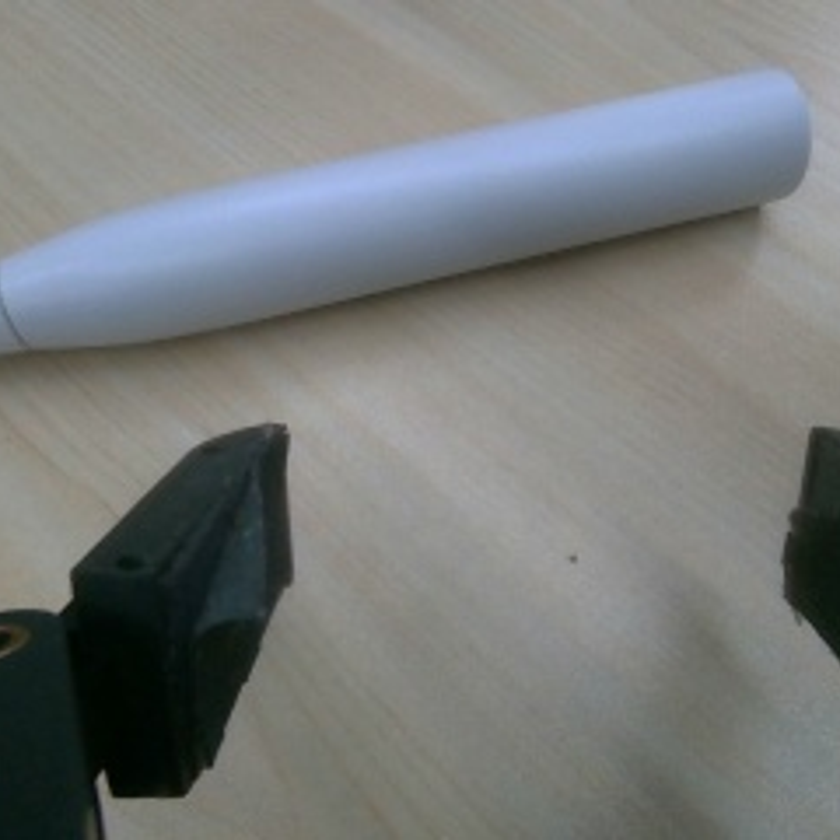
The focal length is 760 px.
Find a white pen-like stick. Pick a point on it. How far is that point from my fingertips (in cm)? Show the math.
Where the fingertips would meet: at (530, 478), depth ≈ 11.2 cm
White pen-like stick: at (267, 246), depth ≈ 13.4 cm
Ahead = object depth - fingertip depth = 13.4 - 11.2 = 2.2 cm
Right of the fingertips ≈ -4.5 cm
Down from the fingertips ≈ -3.9 cm
Straight-line distance = √(ahead² + right² + down²) = √(2.2² + (-4.5)² + (-3.9)²) = 6.3 cm
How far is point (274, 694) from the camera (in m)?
0.120
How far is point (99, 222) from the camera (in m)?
0.135
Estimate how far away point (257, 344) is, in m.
0.147
